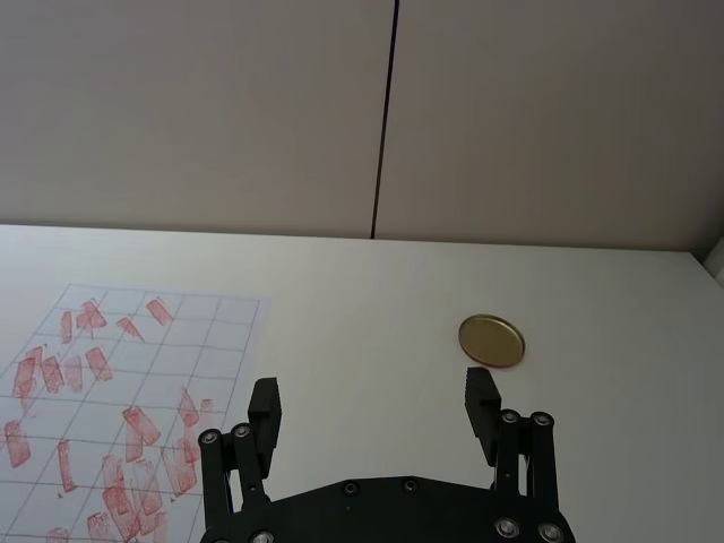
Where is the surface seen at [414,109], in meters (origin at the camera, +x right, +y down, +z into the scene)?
(0.054, -0.175, 0.478)

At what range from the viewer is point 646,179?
1.768 ft

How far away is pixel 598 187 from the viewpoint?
0.544 m

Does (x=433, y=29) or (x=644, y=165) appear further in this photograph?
(x=644, y=165)

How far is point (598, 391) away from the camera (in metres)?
0.427

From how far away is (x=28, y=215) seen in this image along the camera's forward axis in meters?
0.529

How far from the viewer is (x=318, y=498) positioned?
4.31 inches

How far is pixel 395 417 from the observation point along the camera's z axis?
0.386 m

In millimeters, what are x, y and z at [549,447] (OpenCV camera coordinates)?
(59, 56, 141)

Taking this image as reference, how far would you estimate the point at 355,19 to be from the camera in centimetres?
42.5

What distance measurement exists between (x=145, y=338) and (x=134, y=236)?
158mm

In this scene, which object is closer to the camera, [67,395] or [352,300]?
[67,395]

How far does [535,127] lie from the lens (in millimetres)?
496

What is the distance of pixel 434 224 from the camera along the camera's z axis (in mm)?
566

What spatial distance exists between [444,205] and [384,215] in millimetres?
75

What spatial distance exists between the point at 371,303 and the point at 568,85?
0.313 metres

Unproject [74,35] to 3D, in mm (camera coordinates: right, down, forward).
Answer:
(-278, -226, 421)

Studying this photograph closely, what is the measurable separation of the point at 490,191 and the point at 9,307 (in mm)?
527

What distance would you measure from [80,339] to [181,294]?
0.097 meters

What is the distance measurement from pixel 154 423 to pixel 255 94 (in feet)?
1.083

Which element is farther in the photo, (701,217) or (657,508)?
(701,217)

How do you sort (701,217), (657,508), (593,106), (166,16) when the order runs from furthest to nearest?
1. (701,217)
2. (593,106)
3. (166,16)
4. (657,508)

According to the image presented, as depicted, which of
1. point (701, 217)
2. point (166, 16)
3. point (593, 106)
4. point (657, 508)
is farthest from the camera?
point (701, 217)
